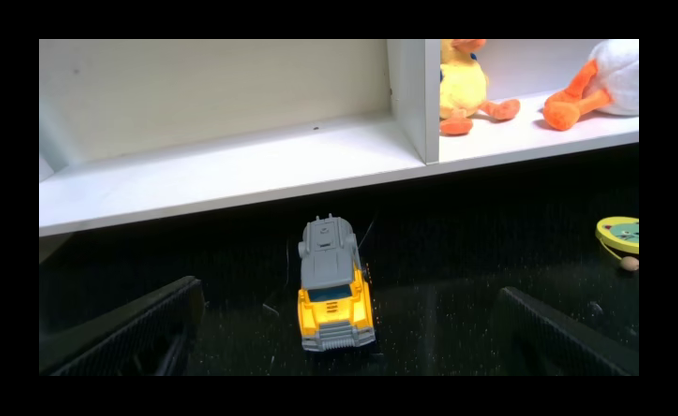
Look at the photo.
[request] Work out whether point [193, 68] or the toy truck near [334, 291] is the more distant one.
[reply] Point [193, 68], by depth.
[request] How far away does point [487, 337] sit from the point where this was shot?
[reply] Somewhere near 234 mm.
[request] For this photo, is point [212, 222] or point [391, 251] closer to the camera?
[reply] It looks like point [391, 251] is nearer.
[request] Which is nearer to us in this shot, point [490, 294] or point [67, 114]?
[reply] I'd say point [490, 294].
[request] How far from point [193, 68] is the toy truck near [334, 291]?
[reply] Somewhere around 371 mm.
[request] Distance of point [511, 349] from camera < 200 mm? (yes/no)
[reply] yes
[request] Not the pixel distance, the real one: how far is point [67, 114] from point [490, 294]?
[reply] roughly 602 mm
